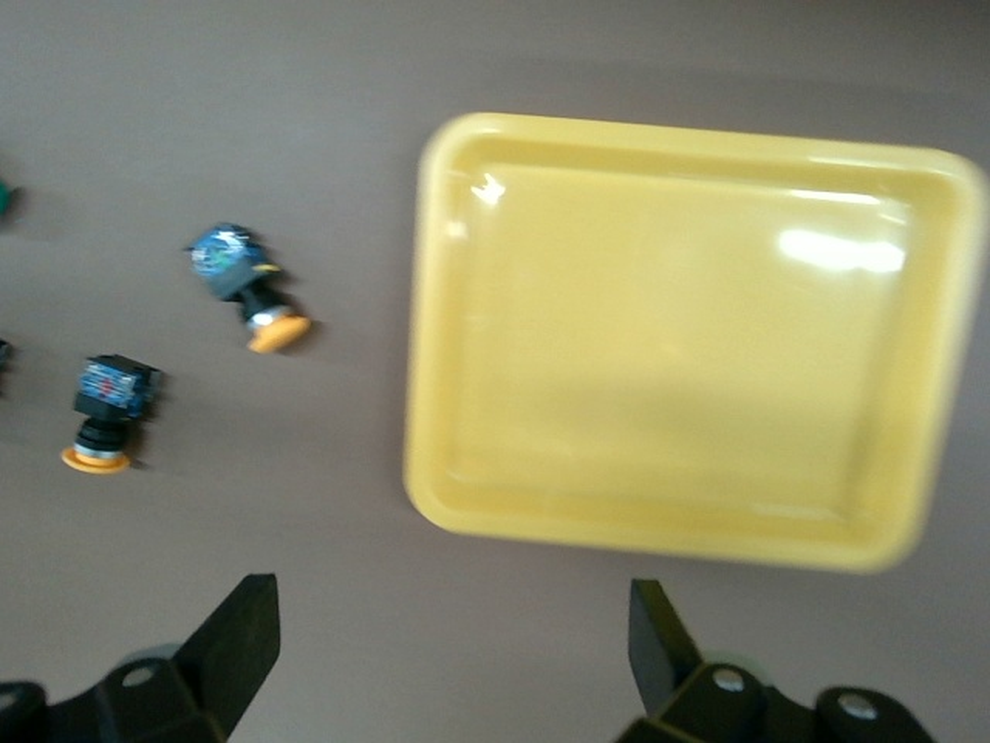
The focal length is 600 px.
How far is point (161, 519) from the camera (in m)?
0.44
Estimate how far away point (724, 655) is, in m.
0.44
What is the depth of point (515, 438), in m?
0.41
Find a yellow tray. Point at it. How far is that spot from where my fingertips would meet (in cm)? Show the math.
Where the fingertips would meet: pixel (459, 592), depth ≈ 16.4 cm
Yellow tray: pixel (689, 332), depth ≈ 39.7 cm
Ahead = object depth - fingertip depth = 39.7 - 16.4 = 23.3 cm
Right of the fingertips ≈ 13.7 cm
Down from the fingertips ≈ -8.8 cm
Straight-line distance = √(ahead² + right² + down²) = √(23.3² + 13.7² + (-8.8)²) = 28.4 cm
